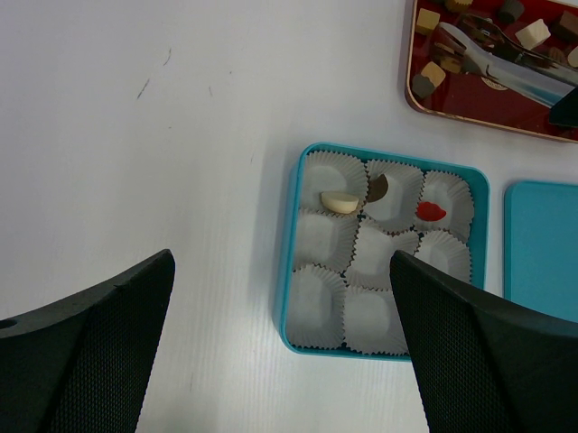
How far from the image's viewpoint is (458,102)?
0.393 metres

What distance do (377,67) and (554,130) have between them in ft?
0.735

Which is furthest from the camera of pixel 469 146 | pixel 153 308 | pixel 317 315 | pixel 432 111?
pixel 469 146

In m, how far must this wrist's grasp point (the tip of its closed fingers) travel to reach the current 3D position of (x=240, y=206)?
0.207

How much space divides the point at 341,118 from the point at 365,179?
0.257 feet

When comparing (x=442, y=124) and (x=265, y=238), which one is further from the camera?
(x=442, y=124)

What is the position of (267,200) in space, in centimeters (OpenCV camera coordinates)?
(-2.2, -1.8, 35.3)

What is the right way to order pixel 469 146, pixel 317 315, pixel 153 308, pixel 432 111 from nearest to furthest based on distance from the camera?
pixel 153 308 → pixel 317 315 → pixel 432 111 → pixel 469 146

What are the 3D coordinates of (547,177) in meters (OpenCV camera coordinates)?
(0.298, -0.048, 0.405)

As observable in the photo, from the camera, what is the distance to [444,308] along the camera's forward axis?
0.333 feet

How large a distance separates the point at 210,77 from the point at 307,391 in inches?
12.85

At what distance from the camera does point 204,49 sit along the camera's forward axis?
0.358m

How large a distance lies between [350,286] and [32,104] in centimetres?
34.4

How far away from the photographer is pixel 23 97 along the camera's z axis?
1.076 feet

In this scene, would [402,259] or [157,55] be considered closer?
[402,259]

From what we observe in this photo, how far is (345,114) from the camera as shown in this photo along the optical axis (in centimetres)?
37.4

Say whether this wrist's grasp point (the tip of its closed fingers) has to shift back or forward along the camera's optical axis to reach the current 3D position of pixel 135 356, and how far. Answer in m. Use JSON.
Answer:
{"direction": "back", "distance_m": 0.038}

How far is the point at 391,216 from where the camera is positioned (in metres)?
0.367

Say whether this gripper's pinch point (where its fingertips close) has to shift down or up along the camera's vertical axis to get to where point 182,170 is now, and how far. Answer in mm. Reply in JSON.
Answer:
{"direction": "up", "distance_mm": 65}

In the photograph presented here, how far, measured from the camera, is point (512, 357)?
0.234 feet

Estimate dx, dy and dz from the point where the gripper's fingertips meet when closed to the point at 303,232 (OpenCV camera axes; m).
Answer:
(0.017, -0.004, 0.204)

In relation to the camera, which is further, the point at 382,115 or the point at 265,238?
the point at 382,115

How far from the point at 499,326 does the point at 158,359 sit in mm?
318

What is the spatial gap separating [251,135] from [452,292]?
0.291 m

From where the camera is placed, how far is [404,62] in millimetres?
390

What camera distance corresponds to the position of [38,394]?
0.222 feet

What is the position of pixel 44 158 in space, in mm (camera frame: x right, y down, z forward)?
(-228, -56, 326)
